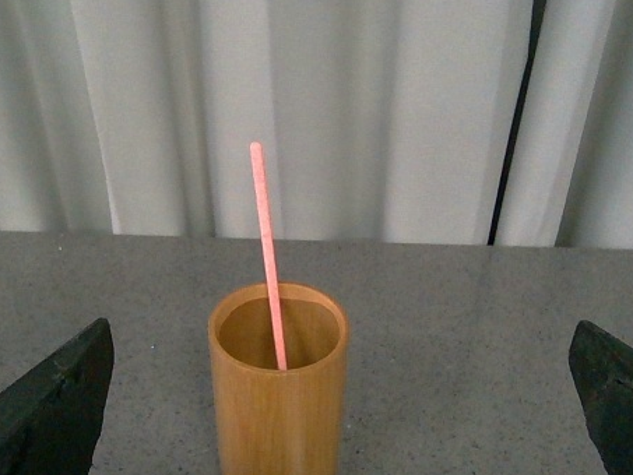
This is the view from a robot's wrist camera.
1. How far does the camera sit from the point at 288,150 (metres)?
0.591 metres
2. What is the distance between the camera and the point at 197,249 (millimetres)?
632 millimetres
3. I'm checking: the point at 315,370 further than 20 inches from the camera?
no
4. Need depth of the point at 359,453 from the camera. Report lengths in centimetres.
40.6 centimetres
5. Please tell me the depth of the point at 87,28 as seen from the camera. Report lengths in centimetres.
51.2 centimetres
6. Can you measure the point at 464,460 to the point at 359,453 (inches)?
2.9 inches
